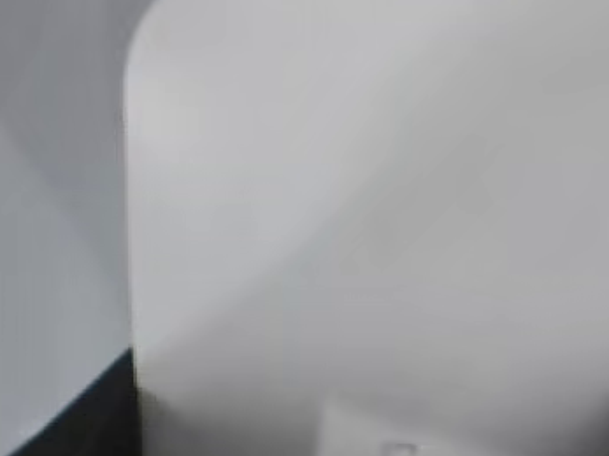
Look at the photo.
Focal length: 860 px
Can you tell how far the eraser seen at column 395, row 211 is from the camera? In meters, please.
0.096 m
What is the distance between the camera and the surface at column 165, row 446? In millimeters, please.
105 mm
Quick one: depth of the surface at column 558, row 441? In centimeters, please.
9.9 cm
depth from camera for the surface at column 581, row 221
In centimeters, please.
9.4 cm
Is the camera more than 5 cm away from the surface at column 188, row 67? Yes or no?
yes
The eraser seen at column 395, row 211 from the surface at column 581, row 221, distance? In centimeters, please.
2.1 cm
